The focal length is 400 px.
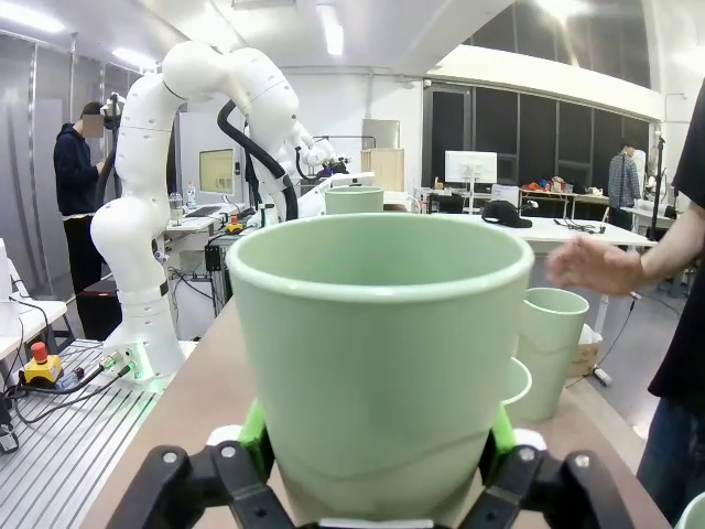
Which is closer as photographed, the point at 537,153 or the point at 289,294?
the point at 289,294

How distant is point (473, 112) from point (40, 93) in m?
5.256

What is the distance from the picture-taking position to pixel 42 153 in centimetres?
277.9

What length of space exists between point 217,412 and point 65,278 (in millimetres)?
3903

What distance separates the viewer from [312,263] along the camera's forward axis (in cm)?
12.4

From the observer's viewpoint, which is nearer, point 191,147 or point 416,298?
point 416,298

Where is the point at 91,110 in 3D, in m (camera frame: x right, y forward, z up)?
(-1.675, 1.983, 1.108)

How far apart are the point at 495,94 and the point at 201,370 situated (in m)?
5.543

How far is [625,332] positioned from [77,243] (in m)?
4.178

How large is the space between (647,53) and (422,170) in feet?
13.483

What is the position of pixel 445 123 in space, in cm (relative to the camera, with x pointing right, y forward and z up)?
(130.3, 508.6, 221.5)

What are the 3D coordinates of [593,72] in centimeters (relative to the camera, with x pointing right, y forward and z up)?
(341.4, 429.2, 298.4)

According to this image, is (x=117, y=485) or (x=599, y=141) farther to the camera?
(x=599, y=141)

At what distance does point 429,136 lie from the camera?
5.161 m

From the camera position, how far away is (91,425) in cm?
62.3

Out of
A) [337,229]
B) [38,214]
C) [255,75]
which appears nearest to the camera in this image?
[337,229]

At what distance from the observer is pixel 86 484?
48.3 cm

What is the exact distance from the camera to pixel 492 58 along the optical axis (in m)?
4.478

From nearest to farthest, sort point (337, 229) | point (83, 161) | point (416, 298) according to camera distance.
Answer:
point (416, 298) → point (337, 229) → point (83, 161)

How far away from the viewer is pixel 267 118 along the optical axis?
66.5cm

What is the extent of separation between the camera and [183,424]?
1.519 ft

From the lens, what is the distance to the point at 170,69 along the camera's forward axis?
573 mm

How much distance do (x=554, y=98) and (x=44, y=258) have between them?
257.31 inches
